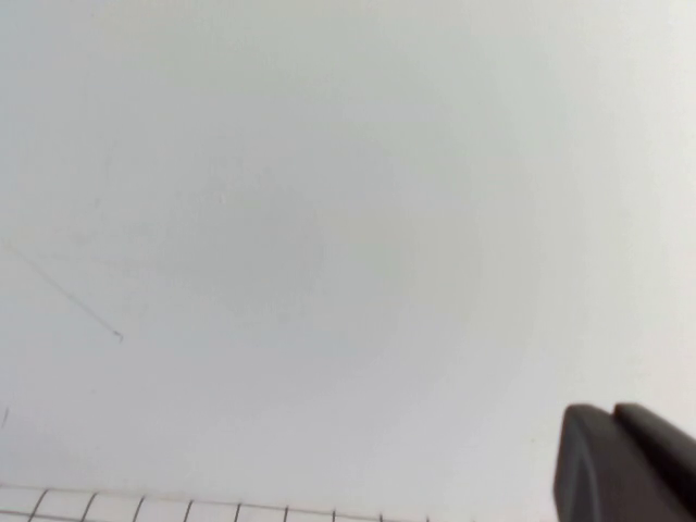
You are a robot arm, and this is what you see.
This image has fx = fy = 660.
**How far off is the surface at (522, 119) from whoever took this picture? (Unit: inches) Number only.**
17.9

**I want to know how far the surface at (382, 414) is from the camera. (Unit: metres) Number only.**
0.594

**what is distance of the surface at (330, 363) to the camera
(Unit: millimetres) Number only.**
567

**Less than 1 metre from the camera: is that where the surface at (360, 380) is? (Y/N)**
Y

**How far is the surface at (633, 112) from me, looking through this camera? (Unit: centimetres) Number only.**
44.9

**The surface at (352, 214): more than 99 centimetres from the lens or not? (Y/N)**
N

